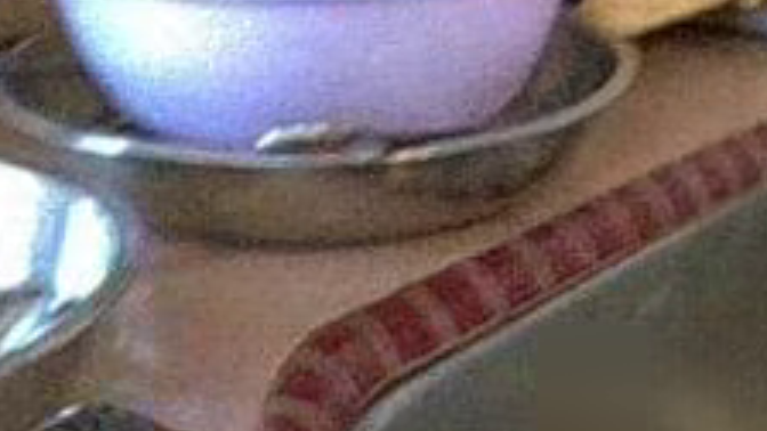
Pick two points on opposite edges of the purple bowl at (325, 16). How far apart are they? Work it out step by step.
Real size ≈ 12.7 cm
Opposite edges: (68, 31), (561, 3)
Size in the image = √((561 - 68)² + (31 - 3)²) = 494 px
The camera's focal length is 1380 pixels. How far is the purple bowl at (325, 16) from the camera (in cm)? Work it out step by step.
Distance from the camera = focal length × real size / size in the image = 1380 × 12.7 / 494 = 35.5 cm
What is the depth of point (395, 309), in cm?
31.8
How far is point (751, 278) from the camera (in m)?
0.43
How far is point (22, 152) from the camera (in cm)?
41.1
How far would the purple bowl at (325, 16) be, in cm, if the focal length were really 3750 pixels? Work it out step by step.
Distance from the camera = focal length × real size / size in the image = 3750 × 12.7 / 494 = 96.4 cm
